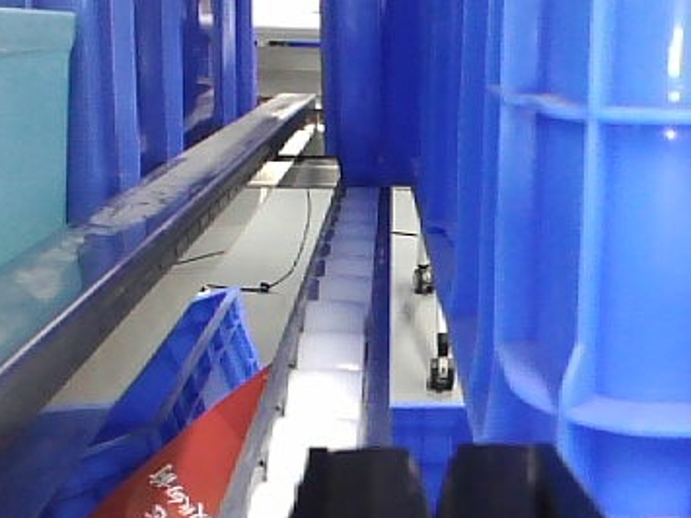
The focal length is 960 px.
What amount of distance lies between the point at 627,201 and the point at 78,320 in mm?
190

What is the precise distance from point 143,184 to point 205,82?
0.225 metres

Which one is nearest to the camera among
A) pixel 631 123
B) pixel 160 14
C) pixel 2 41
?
pixel 631 123

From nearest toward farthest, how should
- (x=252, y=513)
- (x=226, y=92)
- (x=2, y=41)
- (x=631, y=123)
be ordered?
(x=631, y=123), (x=252, y=513), (x=2, y=41), (x=226, y=92)

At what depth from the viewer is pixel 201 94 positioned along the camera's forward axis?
697 mm

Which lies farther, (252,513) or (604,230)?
(252,513)

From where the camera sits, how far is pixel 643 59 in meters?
0.172

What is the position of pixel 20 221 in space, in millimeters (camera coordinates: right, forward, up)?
(-131, 406, 16)

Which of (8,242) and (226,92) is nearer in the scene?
(8,242)

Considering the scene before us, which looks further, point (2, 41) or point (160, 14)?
point (160, 14)

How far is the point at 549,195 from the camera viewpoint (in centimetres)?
19.9

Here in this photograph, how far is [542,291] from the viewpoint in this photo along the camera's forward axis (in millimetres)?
210

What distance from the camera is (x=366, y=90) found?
1.958 feet

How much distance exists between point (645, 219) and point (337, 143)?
0.448m

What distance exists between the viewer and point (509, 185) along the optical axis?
0.706 feet

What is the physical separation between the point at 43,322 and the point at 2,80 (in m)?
0.129

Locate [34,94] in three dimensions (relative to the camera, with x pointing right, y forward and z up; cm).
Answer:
(-12.8, 41.0, 6.8)

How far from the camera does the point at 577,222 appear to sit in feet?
0.597

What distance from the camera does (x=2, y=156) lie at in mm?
383

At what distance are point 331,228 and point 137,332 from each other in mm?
133

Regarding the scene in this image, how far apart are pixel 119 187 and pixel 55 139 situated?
0.051 meters

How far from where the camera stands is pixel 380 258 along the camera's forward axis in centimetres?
48.2

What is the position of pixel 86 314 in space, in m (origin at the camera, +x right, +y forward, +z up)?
(-0.081, 0.314, -0.017)
